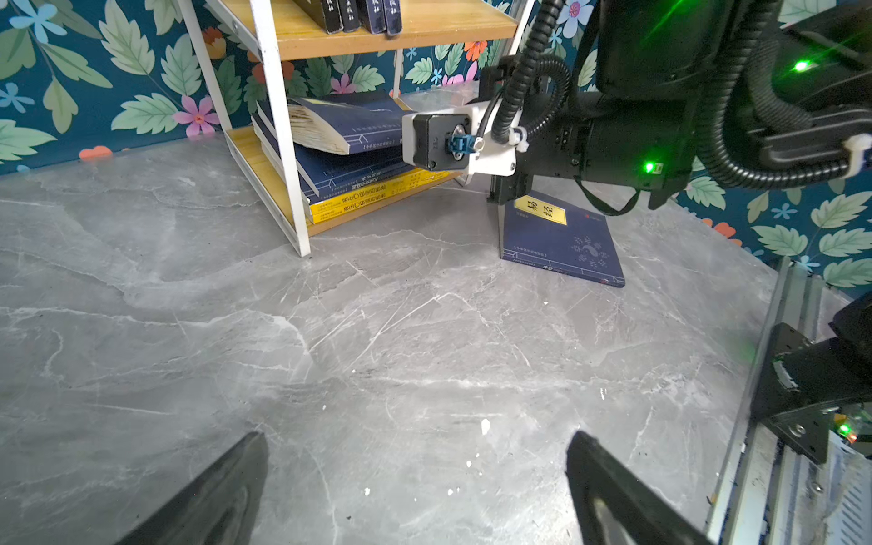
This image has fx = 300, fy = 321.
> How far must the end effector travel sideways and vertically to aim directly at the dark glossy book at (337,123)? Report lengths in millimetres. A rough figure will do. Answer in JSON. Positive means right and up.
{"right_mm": -77, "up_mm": 78}
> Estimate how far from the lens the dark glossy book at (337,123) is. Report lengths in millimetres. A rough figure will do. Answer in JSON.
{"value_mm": 306}
